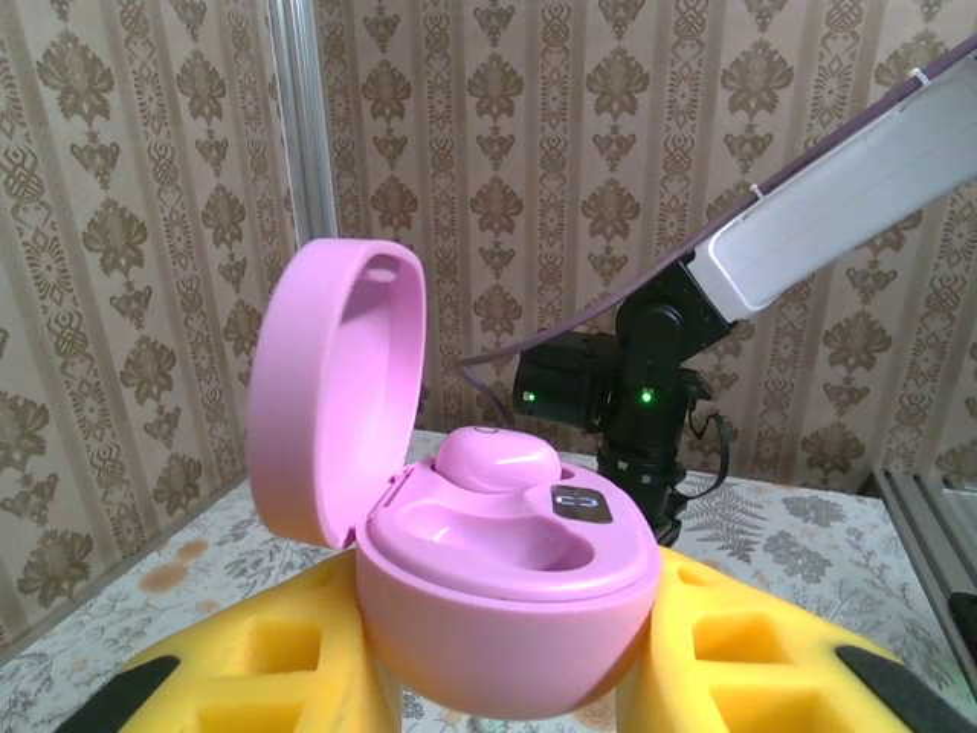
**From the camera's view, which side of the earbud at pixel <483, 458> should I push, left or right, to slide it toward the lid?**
right

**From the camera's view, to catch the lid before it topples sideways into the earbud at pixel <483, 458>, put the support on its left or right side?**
right

